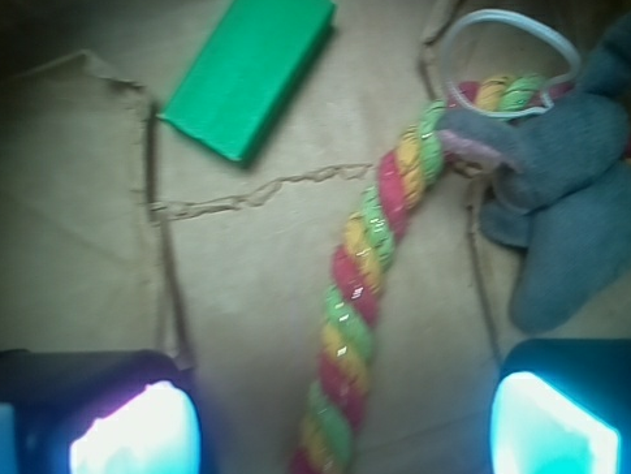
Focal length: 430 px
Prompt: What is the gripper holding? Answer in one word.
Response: Nothing

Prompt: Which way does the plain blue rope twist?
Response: The rope is pink, yellow and green, not blue.

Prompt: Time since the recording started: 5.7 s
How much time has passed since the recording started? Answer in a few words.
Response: 5.7 seconds

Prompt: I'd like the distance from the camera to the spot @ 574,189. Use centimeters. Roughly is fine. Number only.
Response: 11

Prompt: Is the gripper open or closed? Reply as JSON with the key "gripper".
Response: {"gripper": "open"}

